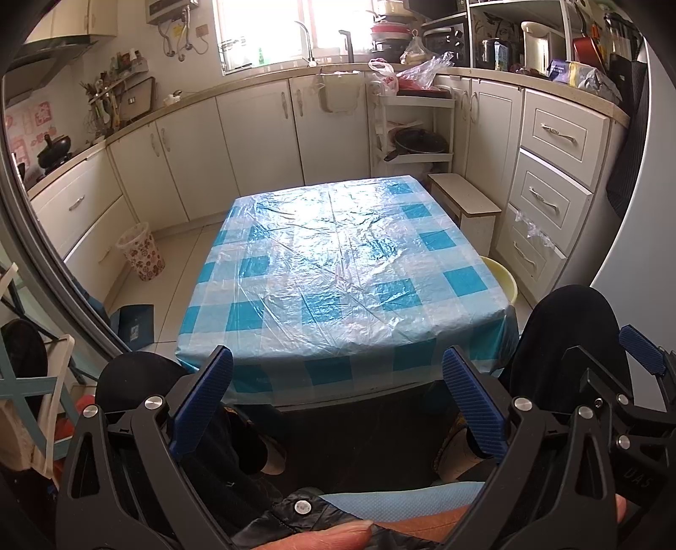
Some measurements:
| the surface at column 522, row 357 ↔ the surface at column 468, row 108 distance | 106.6 centimeters. |
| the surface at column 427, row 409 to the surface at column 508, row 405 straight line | 63.5 centimeters. |
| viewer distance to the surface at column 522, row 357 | 24.2 centimeters. |
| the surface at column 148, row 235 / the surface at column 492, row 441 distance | 143.8 centimeters. |
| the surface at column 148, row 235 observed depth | 105.8 centimeters. |
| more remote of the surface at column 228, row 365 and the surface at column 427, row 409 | The surface at column 427, row 409. |
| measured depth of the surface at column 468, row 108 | 84.0 centimeters. |
